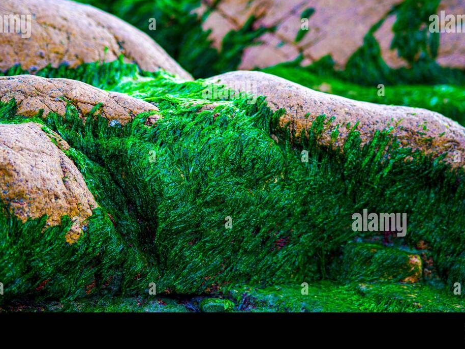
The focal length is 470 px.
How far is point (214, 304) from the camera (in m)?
3.756
